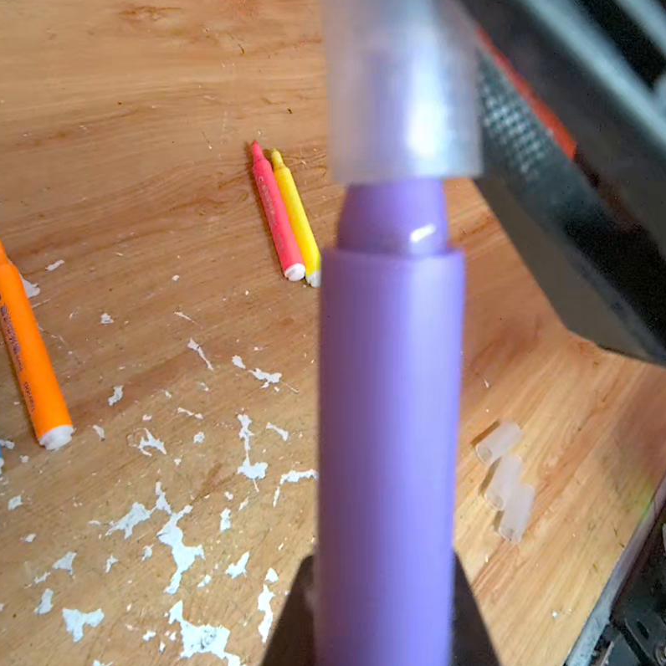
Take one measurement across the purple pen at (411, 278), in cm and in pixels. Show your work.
True size ≈ 1.3 cm
Opposite edges: (323, 279), (464, 278)
Apparent size = √((464 − 323)² + (279 − 278)²) = 141 px
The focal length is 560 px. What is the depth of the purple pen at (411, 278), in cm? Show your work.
Distance from the camera = focal length × true size ÷ apparent size = 560 × 1.3 ÷ 141 = 5.2 cm
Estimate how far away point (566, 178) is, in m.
0.078
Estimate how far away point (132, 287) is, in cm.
34.8
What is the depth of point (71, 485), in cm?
27.6
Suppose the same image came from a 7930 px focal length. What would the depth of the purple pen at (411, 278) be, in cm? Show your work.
Distance from the camera = focal length × true size ÷ apparent size = 7930 × 1.3 ÷ 141 = 73.1 cm
